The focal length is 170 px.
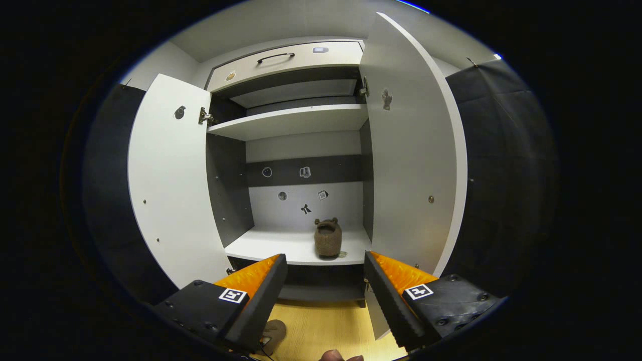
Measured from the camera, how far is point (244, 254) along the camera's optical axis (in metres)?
0.433

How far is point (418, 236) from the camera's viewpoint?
156 mm

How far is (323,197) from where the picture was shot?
0.681 meters

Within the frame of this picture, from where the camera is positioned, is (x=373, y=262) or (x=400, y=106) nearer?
(x=373, y=262)

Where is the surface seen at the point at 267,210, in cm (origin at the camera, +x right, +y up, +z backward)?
(-25.3, -14.0, -70.8)

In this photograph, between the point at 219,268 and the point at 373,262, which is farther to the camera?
the point at 219,268

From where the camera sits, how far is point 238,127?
0.418 meters

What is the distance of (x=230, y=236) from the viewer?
0.513m

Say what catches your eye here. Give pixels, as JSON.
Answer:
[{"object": "handle", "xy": [276, 57]}]

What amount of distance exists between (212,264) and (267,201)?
0.411m

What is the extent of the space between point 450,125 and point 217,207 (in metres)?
0.598

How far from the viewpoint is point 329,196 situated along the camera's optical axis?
67.8 cm

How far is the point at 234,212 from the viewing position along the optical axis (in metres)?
0.560

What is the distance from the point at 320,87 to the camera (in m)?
0.488

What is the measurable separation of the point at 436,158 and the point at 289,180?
24.14 inches

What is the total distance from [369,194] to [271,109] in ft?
1.907

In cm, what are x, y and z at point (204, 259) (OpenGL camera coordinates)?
(-33.6, -24.4, -32.0)

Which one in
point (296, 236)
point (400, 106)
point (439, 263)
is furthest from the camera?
point (296, 236)
